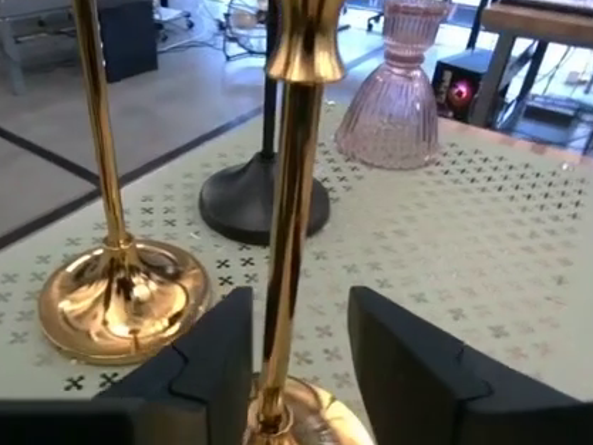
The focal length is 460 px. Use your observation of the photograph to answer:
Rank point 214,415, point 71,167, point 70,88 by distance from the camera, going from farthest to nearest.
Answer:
point 70,88 > point 71,167 > point 214,415

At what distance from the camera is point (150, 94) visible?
2.967m

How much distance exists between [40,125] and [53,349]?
2742 millimetres

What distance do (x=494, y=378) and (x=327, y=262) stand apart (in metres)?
0.160

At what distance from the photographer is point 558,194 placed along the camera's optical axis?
0.937ft

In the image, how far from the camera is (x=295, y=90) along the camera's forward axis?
3.08 inches

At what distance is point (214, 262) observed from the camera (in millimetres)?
216

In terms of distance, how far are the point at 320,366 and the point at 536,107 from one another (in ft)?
9.481

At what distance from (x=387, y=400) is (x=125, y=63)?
3.510m

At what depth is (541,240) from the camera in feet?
0.809

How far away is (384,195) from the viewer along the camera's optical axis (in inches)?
10.87

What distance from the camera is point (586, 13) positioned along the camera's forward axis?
1.579m

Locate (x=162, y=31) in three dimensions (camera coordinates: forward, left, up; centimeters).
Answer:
(380.2, 112.6, 159.8)

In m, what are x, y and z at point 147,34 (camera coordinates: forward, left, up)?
(3.214, 1.066, 1.334)

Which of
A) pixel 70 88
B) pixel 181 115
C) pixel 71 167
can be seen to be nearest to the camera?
pixel 71 167

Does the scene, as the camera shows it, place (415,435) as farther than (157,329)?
No

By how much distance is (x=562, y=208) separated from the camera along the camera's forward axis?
10.73 inches

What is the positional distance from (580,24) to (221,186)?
1.666 metres

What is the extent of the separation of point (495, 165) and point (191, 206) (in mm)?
198

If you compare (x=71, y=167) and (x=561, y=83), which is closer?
(x=71, y=167)

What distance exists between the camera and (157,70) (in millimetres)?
3370

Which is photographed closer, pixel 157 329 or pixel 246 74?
pixel 157 329

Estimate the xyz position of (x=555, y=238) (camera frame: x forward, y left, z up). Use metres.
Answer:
(0.249, -0.134, -0.008)
